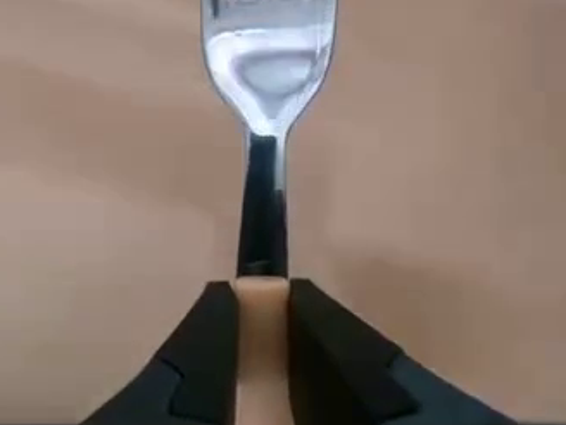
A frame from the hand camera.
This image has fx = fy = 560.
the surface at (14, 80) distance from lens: 0.237 meters
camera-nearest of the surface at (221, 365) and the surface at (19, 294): the surface at (221, 365)
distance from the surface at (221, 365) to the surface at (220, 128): 0.198 meters
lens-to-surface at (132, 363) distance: 0.239 meters
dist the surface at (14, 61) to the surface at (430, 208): 0.206 meters
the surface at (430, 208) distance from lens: 0.275 meters
